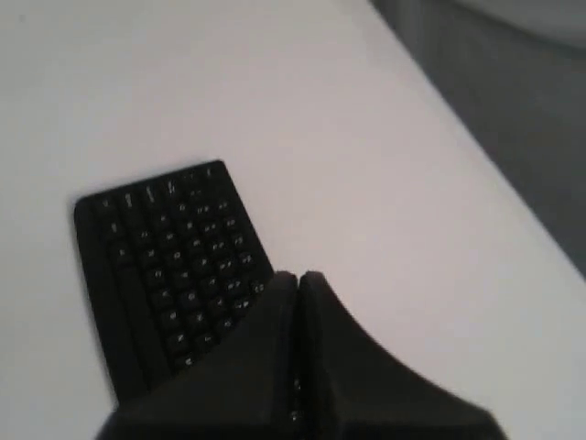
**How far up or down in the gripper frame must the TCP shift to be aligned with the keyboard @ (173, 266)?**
down: 11.4 centimeters

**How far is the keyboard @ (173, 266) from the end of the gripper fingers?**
28.8 centimeters

